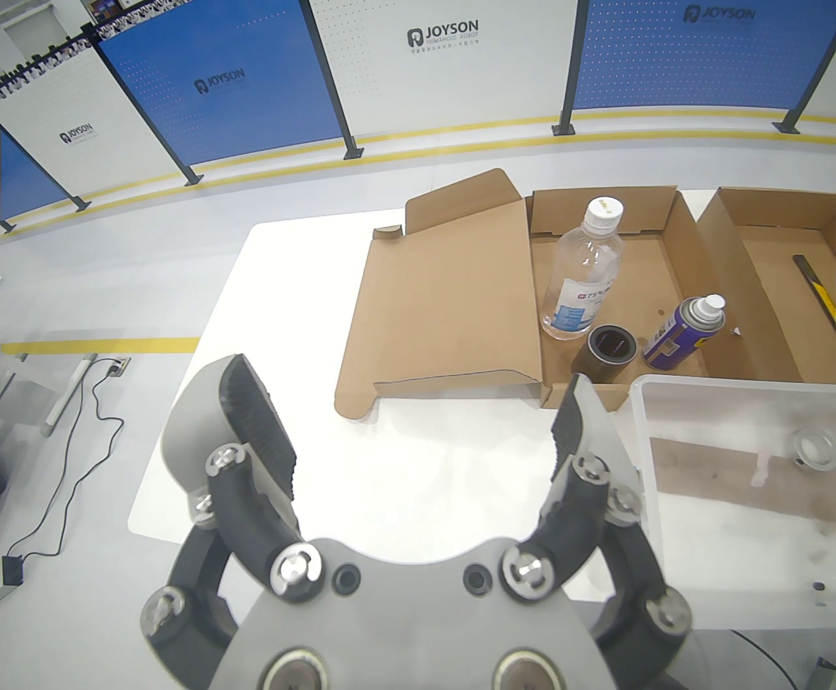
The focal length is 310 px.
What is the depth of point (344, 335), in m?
0.485
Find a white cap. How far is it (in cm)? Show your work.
Position in the image: (602, 216)
Edges: (595, 234), (610, 197)
Apparent size = sqrt((610 - 595)**2 + (234 - 197)**2) = 40 px
Physical size ~ 3.4 cm
Depth = focal length * physical size / apparent size = 310 * 3.4 / 40 = 26.4 cm
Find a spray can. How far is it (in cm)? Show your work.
Position in the image: (697, 317)
Edges: (672, 315), (698, 346)
Apparent size = sqrt((698 - 672)**2 + (346 - 315)**2) = 40 px
Physical size ~ 4.2 cm
Depth = focal length * physical size / apparent size = 310 * 4.2 / 40 = 32.5 cm
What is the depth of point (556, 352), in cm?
41.4
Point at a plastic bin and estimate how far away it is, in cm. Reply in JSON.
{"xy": [707, 542], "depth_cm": 28.9}
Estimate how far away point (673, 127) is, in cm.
178.7
